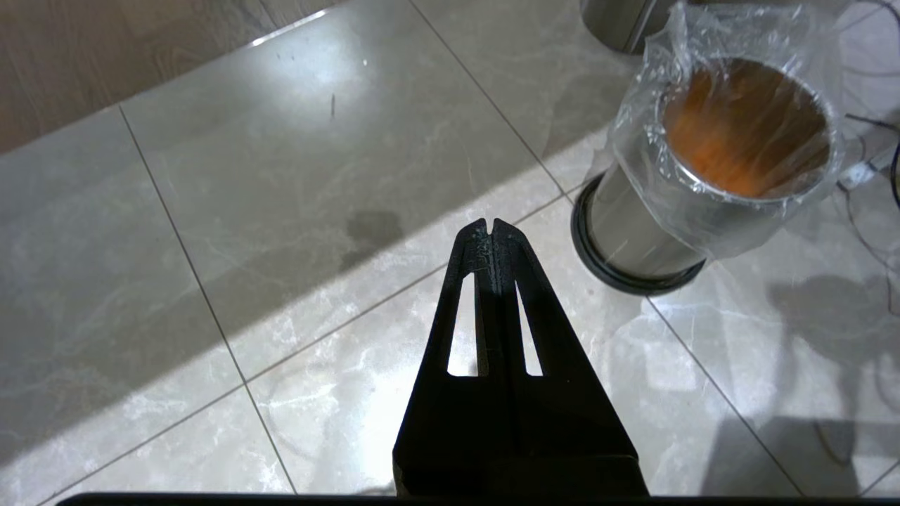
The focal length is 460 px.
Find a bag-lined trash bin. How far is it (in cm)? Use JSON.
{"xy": [726, 143], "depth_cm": 62.2}
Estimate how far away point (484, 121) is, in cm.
87.6
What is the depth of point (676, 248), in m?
0.626
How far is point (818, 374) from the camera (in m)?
0.711
